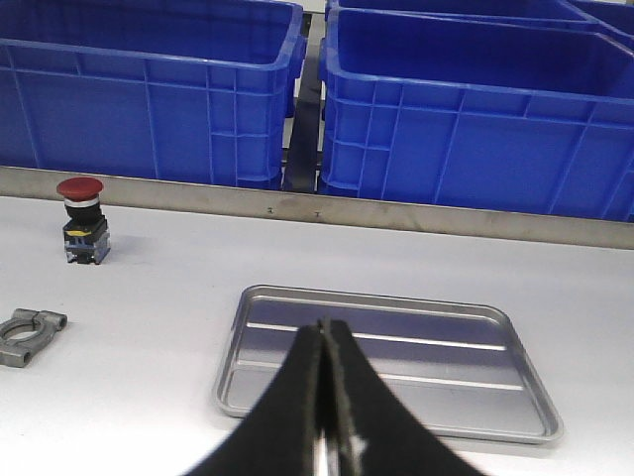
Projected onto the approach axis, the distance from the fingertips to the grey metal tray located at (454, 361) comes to 23.0 centimeters.
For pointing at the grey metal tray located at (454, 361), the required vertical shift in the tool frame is down.
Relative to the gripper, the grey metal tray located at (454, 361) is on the right.
